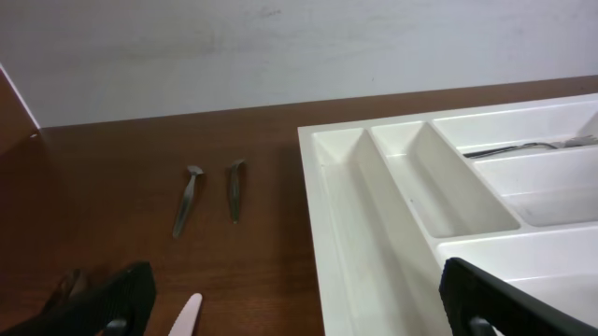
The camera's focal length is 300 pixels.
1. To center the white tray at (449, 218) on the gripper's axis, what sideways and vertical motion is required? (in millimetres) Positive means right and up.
163, -121
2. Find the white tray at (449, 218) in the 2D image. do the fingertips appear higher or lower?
lower
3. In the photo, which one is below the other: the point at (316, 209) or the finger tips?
the finger tips
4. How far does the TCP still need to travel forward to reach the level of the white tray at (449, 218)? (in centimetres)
20.1
